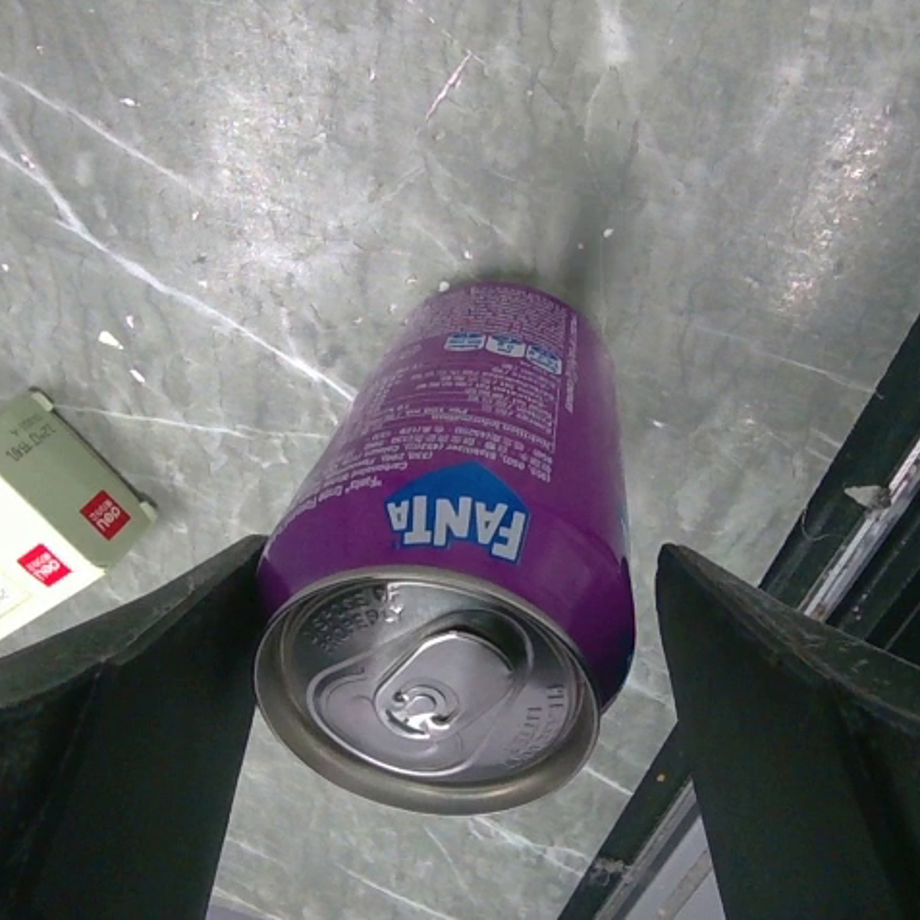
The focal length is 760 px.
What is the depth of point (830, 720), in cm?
7.8
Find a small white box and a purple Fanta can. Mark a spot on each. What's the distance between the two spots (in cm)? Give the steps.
Small white box: pixel (20, 515), depth ≈ 21.7 cm
Purple Fanta can: pixel (444, 577), depth ≈ 10.4 cm
Gap in the image plane ≈ 12.7 cm
Depth gap = 21.7 - 10.4 = 11.3 cm
Total distance = √(gap in the image plane² + depth gap²) = √(12.7² + 11.3²) = 17.0 cm
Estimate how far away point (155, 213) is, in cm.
20.0
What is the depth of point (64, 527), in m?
0.221
